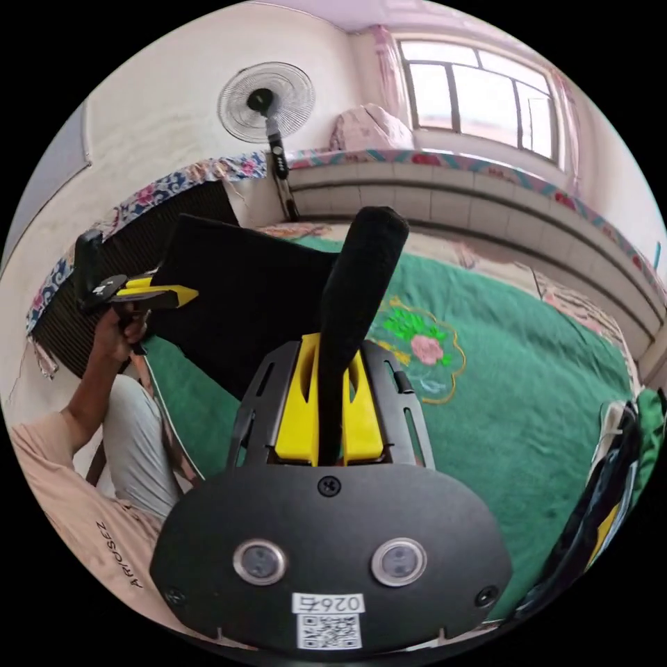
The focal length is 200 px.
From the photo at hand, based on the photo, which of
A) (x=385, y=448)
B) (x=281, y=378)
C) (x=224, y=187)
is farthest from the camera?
(x=224, y=187)

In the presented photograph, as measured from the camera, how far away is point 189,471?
0.326 m

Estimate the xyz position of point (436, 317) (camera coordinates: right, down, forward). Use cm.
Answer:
(27.2, -5.9, 49.8)

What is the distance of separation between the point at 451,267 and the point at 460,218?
2.817ft

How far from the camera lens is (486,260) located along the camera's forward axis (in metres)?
0.660

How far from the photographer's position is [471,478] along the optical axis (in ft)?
0.815

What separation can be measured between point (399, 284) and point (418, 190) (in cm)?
103.7

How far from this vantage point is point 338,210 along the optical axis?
4.839ft

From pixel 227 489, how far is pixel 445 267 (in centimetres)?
75.6

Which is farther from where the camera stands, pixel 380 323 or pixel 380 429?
pixel 380 323

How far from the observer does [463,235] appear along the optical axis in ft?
3.613

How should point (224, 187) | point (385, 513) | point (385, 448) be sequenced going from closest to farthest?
point (385, 513) → point (385, 448) → point (224, 187)

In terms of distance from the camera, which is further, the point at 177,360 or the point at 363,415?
the point at 177,360

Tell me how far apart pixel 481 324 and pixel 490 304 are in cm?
9.6

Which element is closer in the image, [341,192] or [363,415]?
[363,415]

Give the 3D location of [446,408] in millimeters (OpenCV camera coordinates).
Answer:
(219, 140, 345)

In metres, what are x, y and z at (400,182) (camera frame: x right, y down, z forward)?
(0.441, -1.087, 1.077)

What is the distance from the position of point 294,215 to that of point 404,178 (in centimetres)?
85.1

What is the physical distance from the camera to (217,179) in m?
0.947

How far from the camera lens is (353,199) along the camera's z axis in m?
1.340

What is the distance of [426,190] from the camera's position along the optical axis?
1.038m

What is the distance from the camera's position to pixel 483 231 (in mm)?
1026
